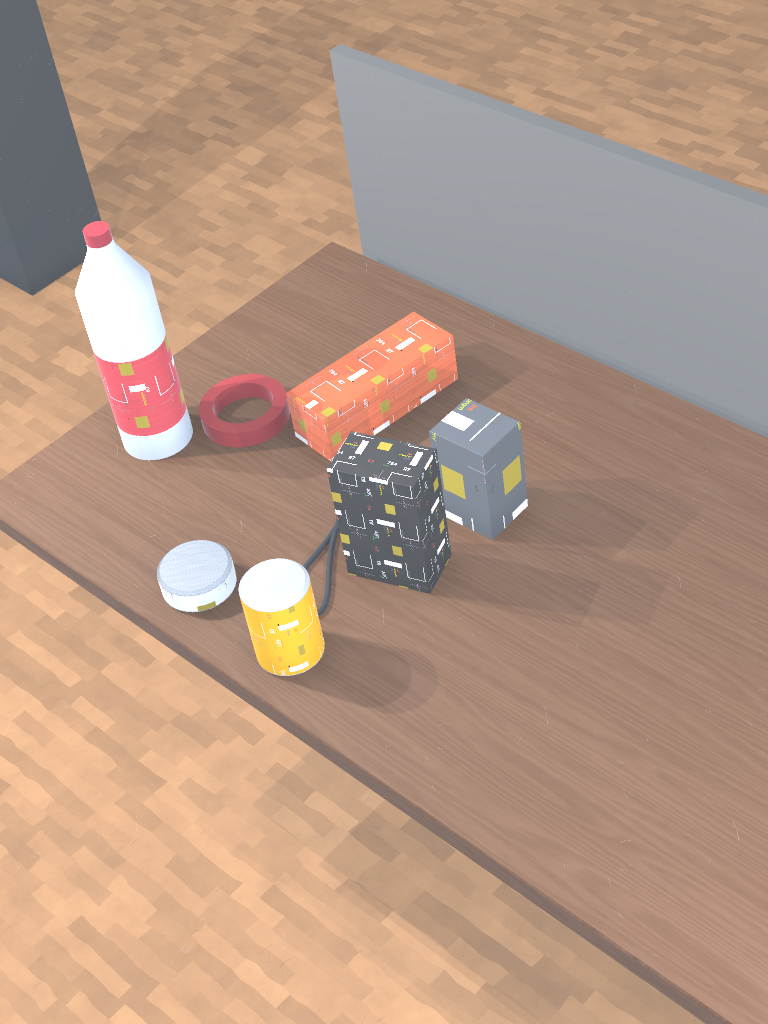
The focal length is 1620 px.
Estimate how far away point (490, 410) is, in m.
1.774
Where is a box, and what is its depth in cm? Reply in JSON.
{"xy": [480, 467], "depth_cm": 174.0}
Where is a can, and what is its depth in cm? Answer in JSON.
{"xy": [196, 576], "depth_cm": 178.2}
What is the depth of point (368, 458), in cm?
169.4
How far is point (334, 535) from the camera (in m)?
1.842
